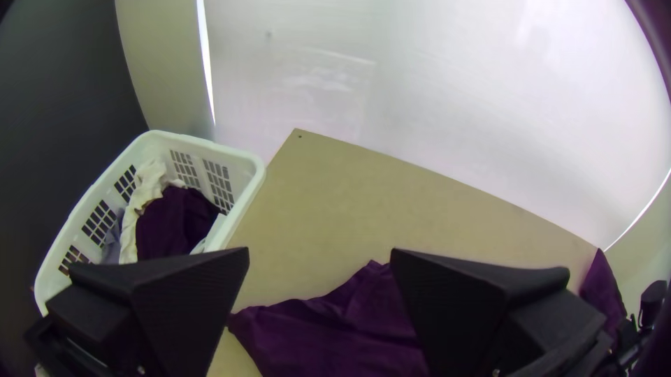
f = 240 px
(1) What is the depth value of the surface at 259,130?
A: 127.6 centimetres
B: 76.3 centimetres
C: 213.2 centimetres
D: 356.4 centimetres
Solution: B
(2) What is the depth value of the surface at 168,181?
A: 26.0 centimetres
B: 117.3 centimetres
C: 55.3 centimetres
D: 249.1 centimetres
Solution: C
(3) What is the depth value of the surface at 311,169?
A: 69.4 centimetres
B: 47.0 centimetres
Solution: B
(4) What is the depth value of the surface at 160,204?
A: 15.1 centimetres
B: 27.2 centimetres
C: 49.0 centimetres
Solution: C
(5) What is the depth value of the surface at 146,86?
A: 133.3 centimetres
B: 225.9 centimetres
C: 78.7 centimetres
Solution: C
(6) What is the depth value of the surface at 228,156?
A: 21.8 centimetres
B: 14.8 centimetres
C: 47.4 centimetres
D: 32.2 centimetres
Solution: C
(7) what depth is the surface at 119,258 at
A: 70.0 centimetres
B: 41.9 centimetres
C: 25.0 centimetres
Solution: B
